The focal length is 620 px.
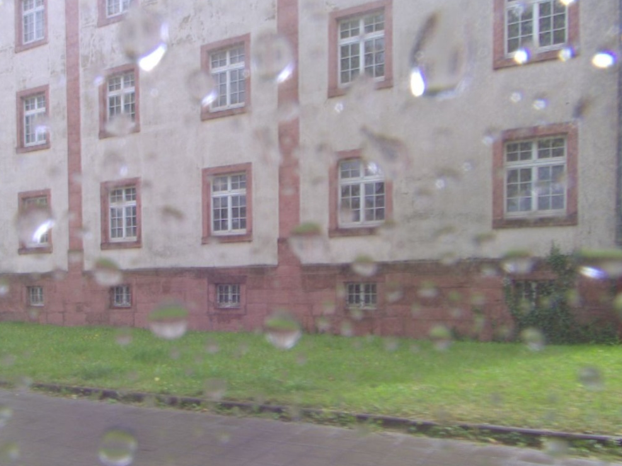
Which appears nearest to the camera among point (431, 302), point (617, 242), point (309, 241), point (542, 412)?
point (542, 412)

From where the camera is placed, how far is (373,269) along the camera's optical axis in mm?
15130

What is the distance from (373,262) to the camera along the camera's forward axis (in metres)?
15.2

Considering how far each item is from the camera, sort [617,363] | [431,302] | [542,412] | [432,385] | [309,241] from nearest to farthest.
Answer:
[542,412] < [432,385] < [617,363] < [431,302] < [309,241]

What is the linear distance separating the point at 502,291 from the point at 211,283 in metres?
7.38

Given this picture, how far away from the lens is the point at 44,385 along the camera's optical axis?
24.8 ft

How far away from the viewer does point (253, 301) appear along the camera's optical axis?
16337 mm

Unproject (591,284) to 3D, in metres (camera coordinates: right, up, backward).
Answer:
(5.54, -1.04, -13.40)

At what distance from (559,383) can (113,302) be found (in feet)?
45.9

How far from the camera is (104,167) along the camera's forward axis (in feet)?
61.4

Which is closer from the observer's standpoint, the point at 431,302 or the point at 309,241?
the point at 431,302

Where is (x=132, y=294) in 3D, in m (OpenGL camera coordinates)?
(-5.38, -1.75, -18.02)

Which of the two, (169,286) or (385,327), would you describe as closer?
(385,327)

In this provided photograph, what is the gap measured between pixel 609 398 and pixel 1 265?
64.0 ft

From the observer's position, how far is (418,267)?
1476 cm

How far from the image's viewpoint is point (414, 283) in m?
14.8

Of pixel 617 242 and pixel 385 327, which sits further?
pixel 385 327

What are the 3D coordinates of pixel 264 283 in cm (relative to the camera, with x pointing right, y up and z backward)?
(-125, -127, -1626)

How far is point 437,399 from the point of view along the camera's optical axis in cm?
639

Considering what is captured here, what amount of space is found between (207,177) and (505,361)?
1015cm

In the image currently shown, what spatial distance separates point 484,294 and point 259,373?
7794 millimetres

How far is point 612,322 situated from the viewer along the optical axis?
1318 cm

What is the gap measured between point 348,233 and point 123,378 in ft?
28.2
